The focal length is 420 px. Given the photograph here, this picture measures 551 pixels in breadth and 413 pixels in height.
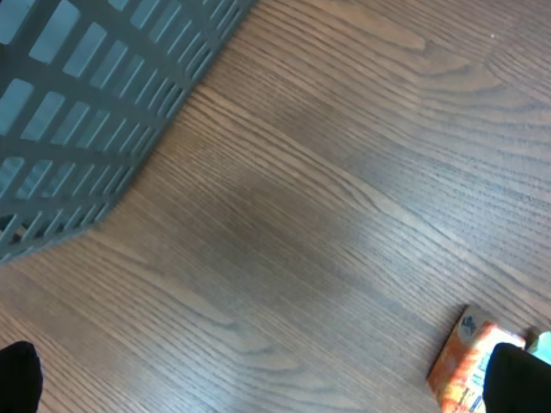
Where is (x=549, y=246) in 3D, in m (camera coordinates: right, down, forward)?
(0.214, 0.031, 0.338)

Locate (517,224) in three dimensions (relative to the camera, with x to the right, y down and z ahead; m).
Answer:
(0.191, 0.014, 0.341)

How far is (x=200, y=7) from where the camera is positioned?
10.66 inches

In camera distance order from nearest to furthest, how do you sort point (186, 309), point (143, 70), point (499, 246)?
1. point (143, 70)
2. point (499, 246)
3. point (186, 309)

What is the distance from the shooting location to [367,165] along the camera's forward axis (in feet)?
1.166

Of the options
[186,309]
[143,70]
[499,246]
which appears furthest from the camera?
[186,309]

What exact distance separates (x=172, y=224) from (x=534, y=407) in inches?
12.96

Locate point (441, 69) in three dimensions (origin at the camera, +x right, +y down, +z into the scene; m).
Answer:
(0.133, -0.110, 0.347)

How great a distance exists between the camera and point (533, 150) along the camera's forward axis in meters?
0.339

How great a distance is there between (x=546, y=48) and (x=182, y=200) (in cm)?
31.8

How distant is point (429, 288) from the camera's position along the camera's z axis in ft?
1.148

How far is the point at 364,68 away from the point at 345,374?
25.9 centimetres

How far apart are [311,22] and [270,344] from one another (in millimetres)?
278

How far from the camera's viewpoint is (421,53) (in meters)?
0.349

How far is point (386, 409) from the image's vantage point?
0.355 meters

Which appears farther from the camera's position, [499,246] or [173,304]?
[173,304]

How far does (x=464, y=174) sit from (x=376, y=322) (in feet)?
0.461

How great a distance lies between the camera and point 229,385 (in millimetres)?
372

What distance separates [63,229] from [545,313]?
1.241 ft

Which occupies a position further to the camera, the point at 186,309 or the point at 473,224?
the point at 186,309

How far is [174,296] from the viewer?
0.378m

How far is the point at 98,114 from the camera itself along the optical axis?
0.247 metres

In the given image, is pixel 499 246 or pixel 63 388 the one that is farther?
pixel 63 388
